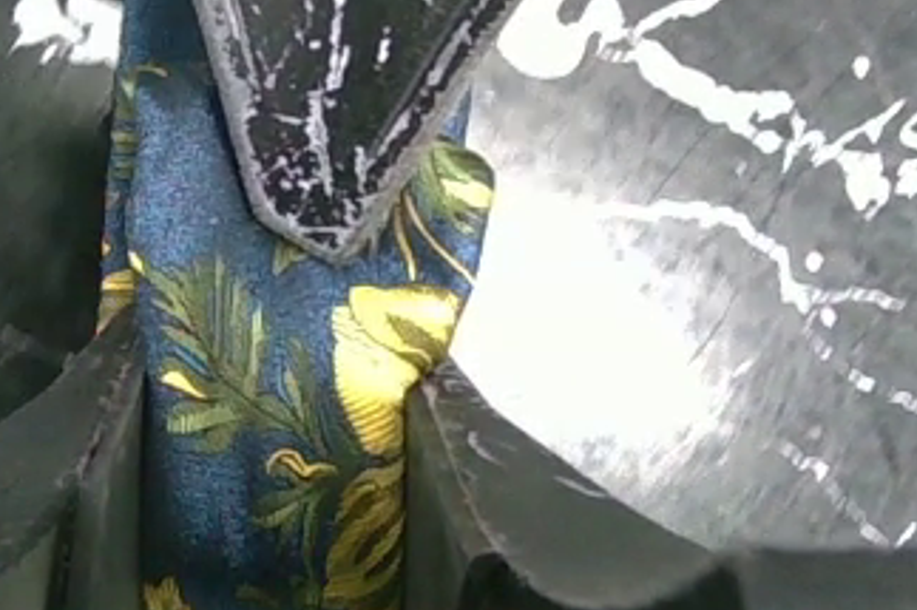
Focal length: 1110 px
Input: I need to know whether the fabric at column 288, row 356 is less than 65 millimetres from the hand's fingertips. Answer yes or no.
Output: yes
